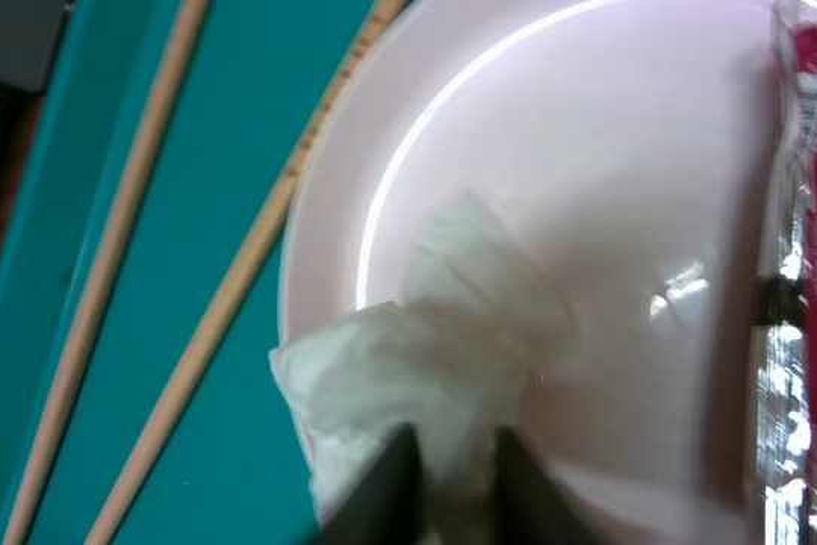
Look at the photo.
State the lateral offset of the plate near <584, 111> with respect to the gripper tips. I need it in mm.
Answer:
Approximately 34 millimetres right.
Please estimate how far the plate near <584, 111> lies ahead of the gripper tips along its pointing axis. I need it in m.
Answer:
0.063 metres or so.
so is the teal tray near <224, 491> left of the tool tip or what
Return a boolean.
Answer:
true
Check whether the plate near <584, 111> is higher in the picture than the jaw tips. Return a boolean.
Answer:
True.
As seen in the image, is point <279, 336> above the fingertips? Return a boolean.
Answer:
True.
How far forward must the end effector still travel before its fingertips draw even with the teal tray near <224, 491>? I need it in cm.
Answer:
Approximately 3.7 centimetres.
